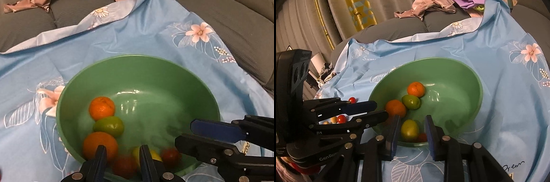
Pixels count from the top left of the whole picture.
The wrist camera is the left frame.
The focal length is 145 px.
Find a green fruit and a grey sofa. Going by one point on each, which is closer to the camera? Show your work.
Green fruit: pixel (108, 127), depth ≈ 19.9 cm
Grey sofa: pixel (231, 14), depth ≈ 41.6 cm
Compare the depths: 19.9 < 41.6
Answer: green fruit
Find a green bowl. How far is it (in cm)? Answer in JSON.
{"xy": [149, 73], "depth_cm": 24.8}
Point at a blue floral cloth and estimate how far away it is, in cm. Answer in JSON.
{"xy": [8, 96], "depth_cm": 27.0}
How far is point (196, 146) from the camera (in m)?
0.10
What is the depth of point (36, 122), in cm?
22.7
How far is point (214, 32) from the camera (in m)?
0.41
